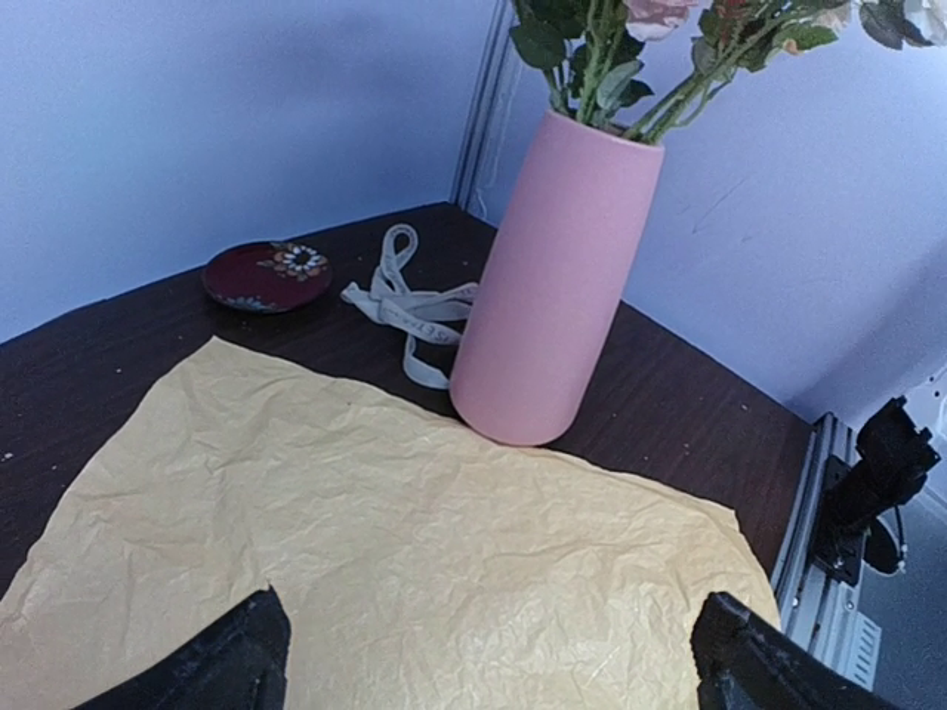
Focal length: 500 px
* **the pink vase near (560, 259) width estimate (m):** 0.103
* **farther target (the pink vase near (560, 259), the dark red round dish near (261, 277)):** dark red round dish
